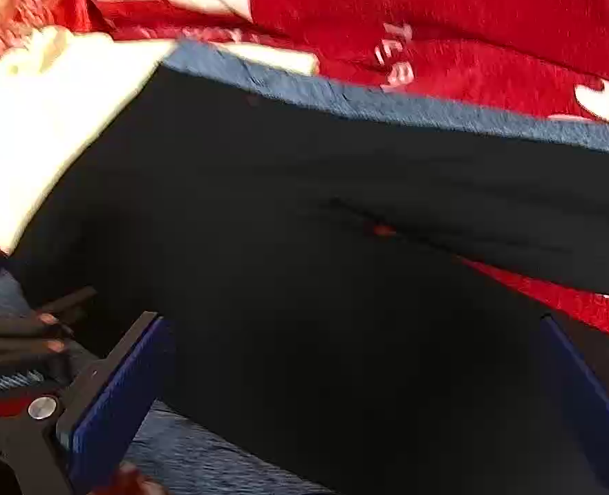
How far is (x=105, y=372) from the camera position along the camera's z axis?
87 mm

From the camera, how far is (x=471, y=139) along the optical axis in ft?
1.030

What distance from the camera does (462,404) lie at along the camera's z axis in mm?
194

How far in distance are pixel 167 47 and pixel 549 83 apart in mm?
448

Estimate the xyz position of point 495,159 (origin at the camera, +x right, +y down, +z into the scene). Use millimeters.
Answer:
(143, -64, 294)

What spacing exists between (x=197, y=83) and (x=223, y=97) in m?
0.039

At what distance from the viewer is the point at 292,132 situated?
35.6 centimetres

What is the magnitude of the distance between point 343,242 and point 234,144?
151 millimetres

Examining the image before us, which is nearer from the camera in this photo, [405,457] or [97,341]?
[405,457]

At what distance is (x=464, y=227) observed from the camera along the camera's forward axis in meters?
0.247

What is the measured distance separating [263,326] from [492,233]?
0.148m

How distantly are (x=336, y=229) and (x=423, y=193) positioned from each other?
60 millimetres

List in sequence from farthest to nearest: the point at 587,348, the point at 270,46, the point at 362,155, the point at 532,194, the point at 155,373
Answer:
the point at 270,46 → the point at 362,155 → the point at 532,194 → the point at 155,373 → the point at 587,348

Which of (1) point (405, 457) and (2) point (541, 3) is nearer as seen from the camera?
(1) point (405, 457)

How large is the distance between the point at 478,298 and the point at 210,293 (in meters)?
0.161

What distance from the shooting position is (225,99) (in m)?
0.387

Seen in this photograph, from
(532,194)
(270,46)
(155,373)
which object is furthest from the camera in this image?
(270,46)

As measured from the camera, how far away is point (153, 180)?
0.331m

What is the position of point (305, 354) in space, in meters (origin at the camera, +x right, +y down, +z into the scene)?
(0.000, 0.059, 0.232)

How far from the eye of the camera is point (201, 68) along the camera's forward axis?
41.2cm

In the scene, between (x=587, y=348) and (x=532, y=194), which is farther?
(x=532, y=194)

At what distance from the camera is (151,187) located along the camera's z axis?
1.060 ft

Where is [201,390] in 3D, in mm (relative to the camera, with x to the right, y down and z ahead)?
(-61, 84, 236)
